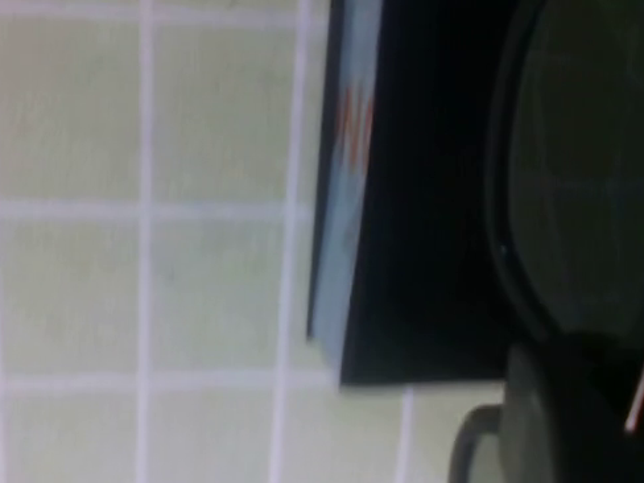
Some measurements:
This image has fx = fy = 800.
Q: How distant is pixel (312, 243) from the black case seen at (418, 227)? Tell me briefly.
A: Estimated: 1.7 inches.
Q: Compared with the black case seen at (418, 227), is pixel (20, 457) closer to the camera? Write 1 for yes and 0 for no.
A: 0
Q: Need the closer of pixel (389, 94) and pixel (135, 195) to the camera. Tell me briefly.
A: Pretty sure it's pixel (389, 94).
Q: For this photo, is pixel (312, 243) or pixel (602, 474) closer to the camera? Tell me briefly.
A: Pixel (602, 474) is closest.
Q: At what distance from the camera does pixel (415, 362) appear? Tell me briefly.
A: It's about 7.7 inches away.
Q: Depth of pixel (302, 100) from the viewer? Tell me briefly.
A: It's roughly 8.3 inches from the lens.
